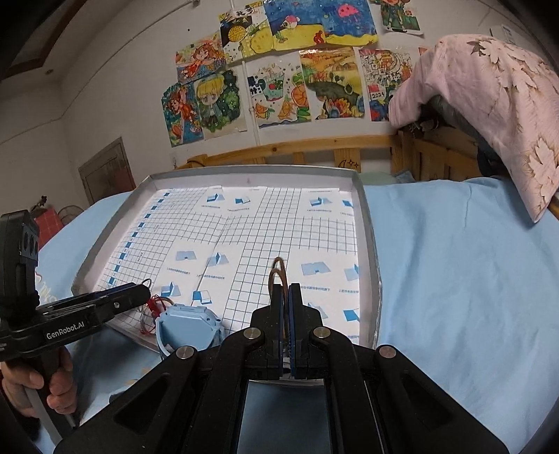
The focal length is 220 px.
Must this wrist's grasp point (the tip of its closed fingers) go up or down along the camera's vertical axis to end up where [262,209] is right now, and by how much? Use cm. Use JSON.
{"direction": "up", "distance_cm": 7.1}

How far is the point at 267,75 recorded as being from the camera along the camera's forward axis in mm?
813

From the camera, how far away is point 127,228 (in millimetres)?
280

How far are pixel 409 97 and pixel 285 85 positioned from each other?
1.861ft

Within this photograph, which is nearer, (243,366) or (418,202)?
(243,366)

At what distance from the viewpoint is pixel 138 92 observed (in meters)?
0.93

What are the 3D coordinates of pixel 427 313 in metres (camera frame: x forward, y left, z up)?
(0.140, -0.121, -0.064)

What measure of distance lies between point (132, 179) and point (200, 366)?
5.595 feet

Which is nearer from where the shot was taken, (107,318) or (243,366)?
(243,366)

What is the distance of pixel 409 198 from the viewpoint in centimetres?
26.0

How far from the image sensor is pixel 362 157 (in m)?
0.91

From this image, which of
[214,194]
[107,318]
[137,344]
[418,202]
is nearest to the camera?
[107,318]

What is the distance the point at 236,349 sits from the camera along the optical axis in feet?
0.22

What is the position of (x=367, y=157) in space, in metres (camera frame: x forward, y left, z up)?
(0.907, -0.406, 0.369)

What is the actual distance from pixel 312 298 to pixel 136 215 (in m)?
0.31

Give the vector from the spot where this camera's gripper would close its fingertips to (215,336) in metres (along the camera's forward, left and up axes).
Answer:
(0.012, 0.050, -0.038)

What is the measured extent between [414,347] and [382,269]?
89 mm

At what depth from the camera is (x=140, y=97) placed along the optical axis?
0.95 meters

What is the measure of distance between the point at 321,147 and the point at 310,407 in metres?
0.97

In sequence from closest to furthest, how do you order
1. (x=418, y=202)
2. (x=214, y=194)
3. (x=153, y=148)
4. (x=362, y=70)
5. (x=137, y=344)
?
(x=137, y=344) < (x=418, y=202) < (x=214, y=194) < (x=362, y=70) < (x=153, y=148)

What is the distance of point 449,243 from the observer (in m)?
0.18

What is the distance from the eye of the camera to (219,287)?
0.659 ft

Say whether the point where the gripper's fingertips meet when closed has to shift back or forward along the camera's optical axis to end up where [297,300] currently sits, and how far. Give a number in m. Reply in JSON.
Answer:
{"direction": "back", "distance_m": 0.025}

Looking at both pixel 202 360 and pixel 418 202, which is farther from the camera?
pixel 418 202

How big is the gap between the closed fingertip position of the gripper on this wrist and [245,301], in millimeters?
73

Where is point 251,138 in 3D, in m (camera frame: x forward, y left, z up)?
(1.004, 0.153, 0.490)

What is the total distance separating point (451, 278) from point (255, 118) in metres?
1.04
